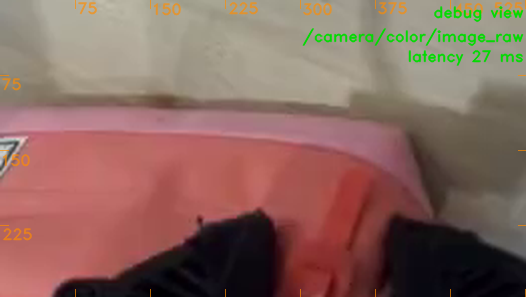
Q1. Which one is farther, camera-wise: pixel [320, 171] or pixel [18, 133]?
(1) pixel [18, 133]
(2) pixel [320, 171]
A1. 1

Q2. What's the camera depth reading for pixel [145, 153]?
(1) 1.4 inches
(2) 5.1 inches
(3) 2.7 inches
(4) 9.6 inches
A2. 4

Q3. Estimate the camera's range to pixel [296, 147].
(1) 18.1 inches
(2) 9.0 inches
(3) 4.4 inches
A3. 2

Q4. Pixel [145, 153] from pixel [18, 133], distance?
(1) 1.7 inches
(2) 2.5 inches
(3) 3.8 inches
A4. 2

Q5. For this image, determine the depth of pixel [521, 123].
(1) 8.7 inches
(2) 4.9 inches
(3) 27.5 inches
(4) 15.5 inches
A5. 1

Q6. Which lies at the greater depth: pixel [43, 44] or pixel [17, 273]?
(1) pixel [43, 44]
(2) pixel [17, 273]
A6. 1

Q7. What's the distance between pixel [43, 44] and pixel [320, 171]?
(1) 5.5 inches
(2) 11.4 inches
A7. 1

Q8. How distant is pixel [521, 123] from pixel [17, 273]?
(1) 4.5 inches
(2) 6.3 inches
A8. 2

